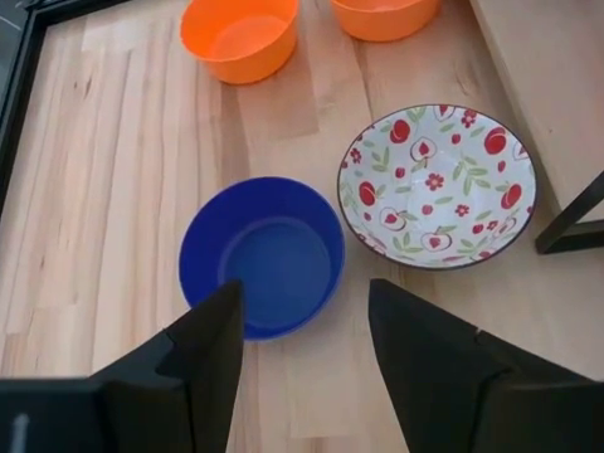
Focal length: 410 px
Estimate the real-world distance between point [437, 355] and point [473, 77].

0.344 metres

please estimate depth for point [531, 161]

0.259 metres

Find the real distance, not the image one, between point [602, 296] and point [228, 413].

0.279 metres

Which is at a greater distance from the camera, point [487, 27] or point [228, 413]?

point [487, 27]

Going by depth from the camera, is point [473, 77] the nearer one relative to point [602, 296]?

nope

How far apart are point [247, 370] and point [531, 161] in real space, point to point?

0.233 metres

